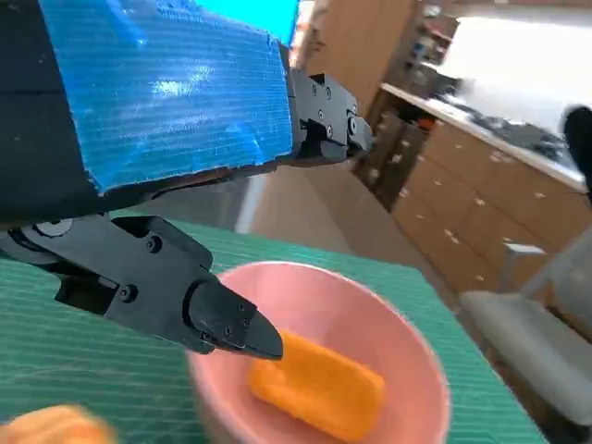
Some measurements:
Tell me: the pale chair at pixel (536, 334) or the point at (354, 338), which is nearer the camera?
point at (354, 338)
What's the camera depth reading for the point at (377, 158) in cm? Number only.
292
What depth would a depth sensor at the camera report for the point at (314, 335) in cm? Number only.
36
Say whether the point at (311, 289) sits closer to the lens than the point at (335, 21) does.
yes
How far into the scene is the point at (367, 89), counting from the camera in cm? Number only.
303
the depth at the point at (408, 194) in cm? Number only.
244
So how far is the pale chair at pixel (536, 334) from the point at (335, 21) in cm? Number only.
292
